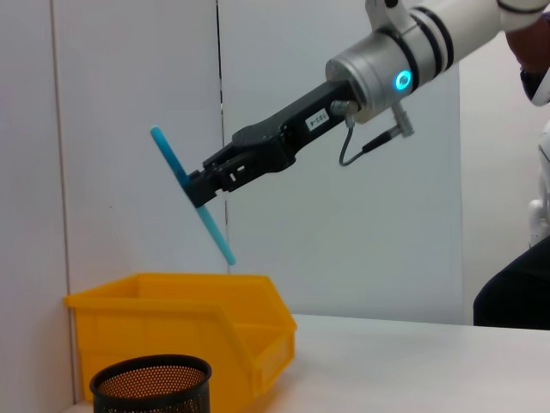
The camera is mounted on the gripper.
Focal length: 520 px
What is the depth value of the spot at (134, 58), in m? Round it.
Roughly 0.69 m from the viewpoint.
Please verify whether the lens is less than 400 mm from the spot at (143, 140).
No.
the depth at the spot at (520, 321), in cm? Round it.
About 119 cm.
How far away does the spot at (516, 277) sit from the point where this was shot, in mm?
Roughly 1204 mm from the viewpoint.
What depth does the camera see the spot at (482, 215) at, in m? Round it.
2.71 m, roughly.
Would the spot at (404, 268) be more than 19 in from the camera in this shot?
Yes.
